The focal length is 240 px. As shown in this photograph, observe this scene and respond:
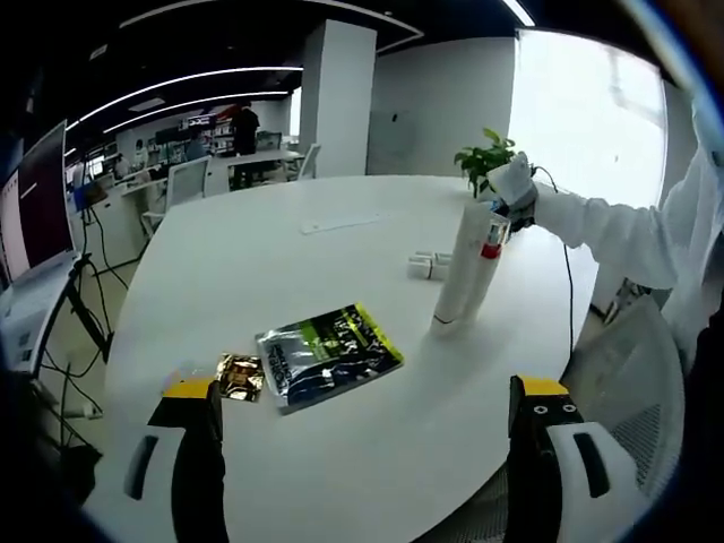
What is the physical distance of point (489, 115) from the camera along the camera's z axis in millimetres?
2015

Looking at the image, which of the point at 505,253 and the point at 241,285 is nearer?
the point at 241,285

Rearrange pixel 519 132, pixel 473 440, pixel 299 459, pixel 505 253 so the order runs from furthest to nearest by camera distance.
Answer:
pixel 519 132 → pixel 505 253 → pixel 473 440 → pixel 299 459

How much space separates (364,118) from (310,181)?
90.43 inches

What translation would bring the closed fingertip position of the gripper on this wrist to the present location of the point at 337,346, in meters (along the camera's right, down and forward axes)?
(-0.034, 0.044, 0.166)

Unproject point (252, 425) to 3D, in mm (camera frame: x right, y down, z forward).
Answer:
(-116, 158, 188)

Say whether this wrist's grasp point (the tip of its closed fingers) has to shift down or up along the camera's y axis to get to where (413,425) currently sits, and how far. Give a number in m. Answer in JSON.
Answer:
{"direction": "down", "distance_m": 0.109}

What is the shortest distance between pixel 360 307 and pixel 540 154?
2.602 metres

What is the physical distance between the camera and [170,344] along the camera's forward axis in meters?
0.247

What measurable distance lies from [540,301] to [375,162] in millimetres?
3790

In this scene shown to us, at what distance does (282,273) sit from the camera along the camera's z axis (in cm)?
42.1

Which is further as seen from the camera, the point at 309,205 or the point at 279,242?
the point at 309,205

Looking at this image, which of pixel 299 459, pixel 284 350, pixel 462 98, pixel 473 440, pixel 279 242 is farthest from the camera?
pixel 462 98

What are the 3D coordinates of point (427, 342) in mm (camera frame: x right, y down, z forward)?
(82, 96, 308)

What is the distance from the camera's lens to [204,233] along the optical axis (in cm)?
54.6

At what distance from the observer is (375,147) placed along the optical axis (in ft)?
11.764

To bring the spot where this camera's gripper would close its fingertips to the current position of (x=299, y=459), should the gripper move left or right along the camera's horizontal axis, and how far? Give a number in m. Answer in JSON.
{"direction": "left", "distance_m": 0.060}

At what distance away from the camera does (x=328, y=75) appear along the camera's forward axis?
214.3 centimetres

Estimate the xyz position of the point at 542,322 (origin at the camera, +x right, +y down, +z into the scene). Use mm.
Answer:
(320, 94, 343)

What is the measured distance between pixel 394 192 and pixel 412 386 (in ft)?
2.778

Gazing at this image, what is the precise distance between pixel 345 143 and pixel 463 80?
5.719 ft

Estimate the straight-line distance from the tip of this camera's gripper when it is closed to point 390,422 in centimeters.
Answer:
13.8

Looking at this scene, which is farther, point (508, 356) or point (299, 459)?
point (508, 356)

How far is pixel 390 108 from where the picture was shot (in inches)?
120.67

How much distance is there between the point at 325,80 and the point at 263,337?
303.7 cm

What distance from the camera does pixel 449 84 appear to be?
2.206m

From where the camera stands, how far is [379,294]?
39.0 centimetres
